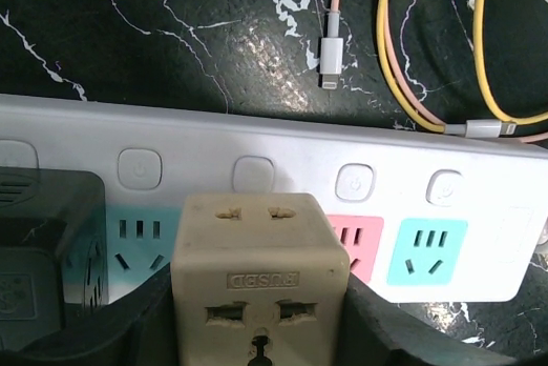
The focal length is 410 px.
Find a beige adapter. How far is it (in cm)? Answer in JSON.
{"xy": [260, 263], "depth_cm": 10.5}
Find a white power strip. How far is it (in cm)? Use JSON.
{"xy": [459, 206], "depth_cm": 18.0}
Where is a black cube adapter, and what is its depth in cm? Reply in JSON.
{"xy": [18, 235], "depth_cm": 9.5}
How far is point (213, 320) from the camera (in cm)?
11.0
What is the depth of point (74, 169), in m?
0.143
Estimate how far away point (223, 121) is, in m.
0.151
